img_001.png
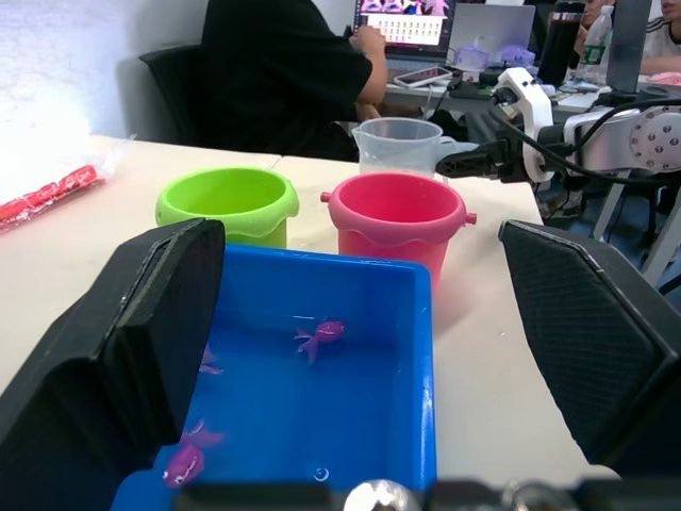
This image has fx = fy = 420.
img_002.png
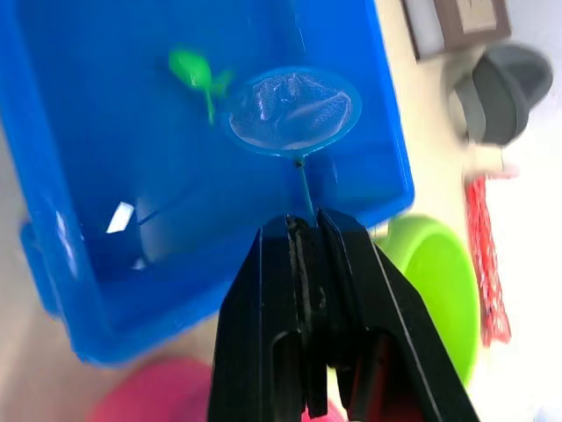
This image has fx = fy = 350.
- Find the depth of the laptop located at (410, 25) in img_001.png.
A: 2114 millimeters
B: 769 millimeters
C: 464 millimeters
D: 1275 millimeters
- D
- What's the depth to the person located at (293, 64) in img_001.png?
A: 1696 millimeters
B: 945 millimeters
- B
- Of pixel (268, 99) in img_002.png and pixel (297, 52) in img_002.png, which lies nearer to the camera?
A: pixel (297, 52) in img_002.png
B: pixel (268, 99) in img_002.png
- B
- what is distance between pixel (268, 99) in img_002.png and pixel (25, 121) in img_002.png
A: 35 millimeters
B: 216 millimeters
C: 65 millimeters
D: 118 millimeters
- D
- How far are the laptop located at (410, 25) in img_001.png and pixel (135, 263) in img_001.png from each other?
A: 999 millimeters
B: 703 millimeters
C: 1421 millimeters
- C
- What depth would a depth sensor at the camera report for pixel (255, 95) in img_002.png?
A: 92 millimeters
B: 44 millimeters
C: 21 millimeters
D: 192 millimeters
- D
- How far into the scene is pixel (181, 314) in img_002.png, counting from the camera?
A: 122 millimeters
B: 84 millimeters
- A
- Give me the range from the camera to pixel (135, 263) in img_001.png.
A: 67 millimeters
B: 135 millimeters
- A
